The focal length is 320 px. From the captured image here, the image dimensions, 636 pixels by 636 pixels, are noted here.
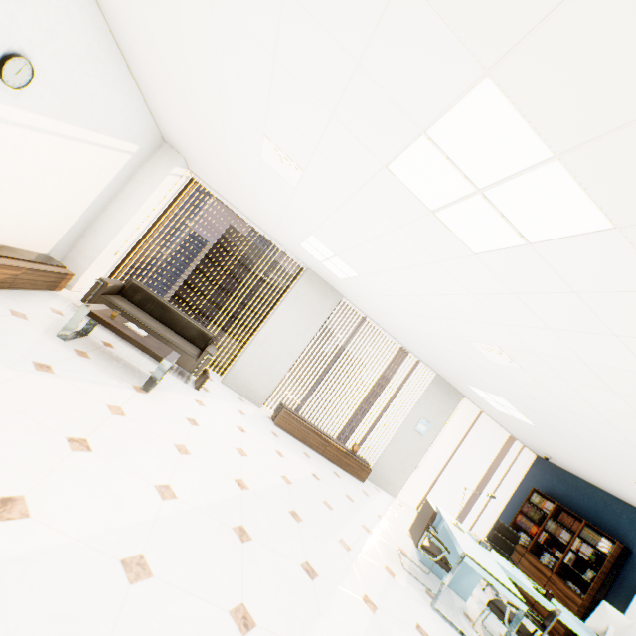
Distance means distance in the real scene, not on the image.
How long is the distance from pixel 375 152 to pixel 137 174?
495 cm

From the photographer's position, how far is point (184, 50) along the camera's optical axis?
2.70 meters

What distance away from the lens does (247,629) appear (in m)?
1.97

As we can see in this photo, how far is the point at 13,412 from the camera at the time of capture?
2.26m

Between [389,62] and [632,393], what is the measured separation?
3.33 metres

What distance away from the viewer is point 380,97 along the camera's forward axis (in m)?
1.82

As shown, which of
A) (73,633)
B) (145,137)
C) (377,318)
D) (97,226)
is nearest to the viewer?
(73,633)

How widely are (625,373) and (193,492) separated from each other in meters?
3.78

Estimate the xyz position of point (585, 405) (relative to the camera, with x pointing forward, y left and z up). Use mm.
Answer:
(3693, -3111, -1021)

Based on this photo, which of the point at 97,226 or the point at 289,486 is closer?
the point at 289,486

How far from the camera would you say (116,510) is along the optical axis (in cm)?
211

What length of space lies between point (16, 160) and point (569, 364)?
600 cm

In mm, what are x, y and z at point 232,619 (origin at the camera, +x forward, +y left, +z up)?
(1961, 530, -1860)

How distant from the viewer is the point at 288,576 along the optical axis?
2.65 meters

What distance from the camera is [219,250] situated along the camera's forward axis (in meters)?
60.2

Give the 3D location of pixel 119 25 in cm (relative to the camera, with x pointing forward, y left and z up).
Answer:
(304, 190, 280)

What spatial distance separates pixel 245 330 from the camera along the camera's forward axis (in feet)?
204

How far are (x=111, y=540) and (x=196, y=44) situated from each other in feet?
11.7

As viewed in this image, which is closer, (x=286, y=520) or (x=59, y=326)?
(x=286, y=520)

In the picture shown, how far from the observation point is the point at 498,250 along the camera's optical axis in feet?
7.59

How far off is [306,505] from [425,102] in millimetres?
4330

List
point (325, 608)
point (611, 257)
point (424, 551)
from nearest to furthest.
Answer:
point (611, 257) < point (325, 608) < point (424, 551)

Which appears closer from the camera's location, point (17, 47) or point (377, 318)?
point (17, 47)
